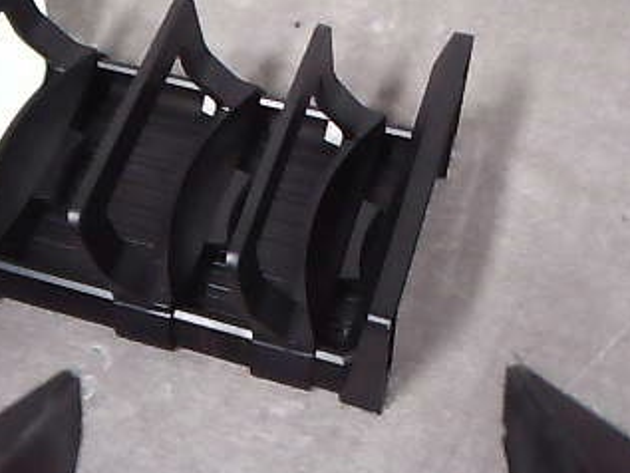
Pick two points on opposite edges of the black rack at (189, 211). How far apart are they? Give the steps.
Real span ≈ 12.4 cm
Edge pixels: (111, 324), (196, 13)
Span in the image = √((196 − 111)² + (324 − 13)²) = 322 px
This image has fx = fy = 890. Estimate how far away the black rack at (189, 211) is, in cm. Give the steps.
Distance = focal length × real span / span in the image = 890 × 12.4 / 322 = 34.3 cm
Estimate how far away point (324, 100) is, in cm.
34.5
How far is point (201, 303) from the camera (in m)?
0.339
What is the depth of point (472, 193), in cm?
37.3
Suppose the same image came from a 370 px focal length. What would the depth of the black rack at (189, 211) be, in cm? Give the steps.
Distance = focal length × real span / span in the image = 370 × 12.4 / 322 = 14.2 cm
